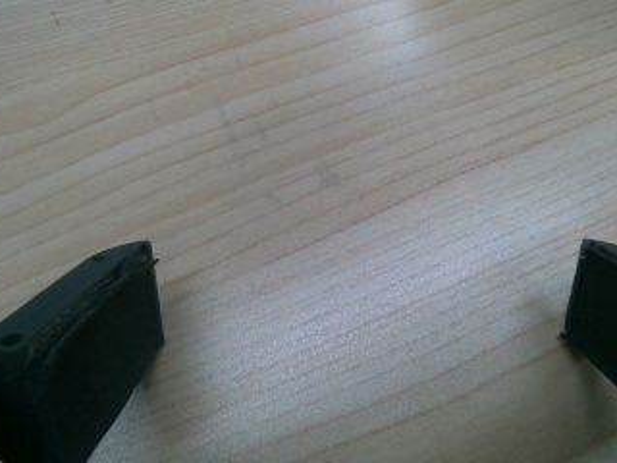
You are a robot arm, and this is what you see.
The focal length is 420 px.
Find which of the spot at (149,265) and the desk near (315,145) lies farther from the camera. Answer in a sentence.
My answer is the desk near (315,145).
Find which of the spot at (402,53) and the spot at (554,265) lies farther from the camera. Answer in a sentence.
My answer is the spot at (402,53).
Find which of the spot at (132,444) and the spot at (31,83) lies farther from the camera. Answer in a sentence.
My answer is the spot at (31,83).
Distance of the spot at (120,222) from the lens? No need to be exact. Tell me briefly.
Depth: 11 cm.
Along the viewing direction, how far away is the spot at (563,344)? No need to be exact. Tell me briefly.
Close to 9 cm.
